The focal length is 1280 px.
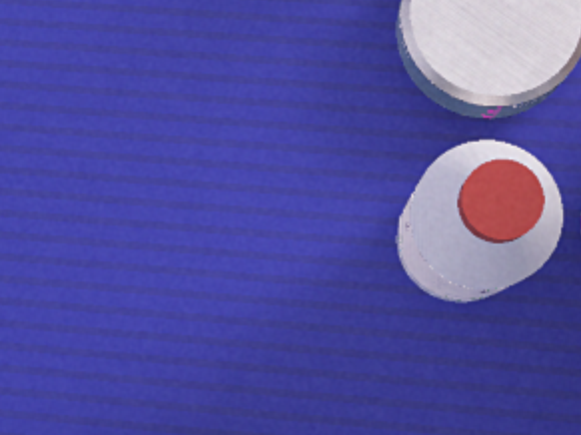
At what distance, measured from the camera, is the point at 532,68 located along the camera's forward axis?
22.71 inches

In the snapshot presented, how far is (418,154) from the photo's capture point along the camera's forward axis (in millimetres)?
608

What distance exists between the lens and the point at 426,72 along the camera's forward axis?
1.904 ft

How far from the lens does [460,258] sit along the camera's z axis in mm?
499

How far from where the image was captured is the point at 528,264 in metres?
0.503

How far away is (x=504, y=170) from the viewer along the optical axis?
1.553ft
